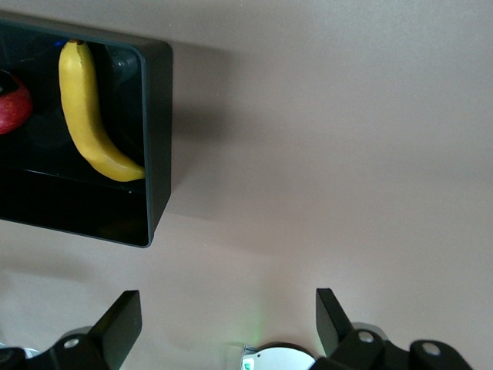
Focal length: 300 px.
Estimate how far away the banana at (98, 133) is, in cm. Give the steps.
True size ~ 17.0 cm
Endpoints: (61, 51), (120, 181)
Size in pixels = sqrt((120 - 61)**2 + (181 - 51)**2) = 143 px
Distance = focal length * true size / size in pixels = 300 * 17.0 / 143 = 35.7 cm
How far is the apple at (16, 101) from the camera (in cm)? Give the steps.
True size ~ 6.7 cm
Endpoints: (16, 77), (16, 128)
Size in pixels = 128 - 77 = 51 px
Distance = focal length * true size / size in pixels = 300 * 6.7 / 51 = 39.4 cm
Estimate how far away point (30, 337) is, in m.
0.74
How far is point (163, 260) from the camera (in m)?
0.53
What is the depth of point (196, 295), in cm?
57.4
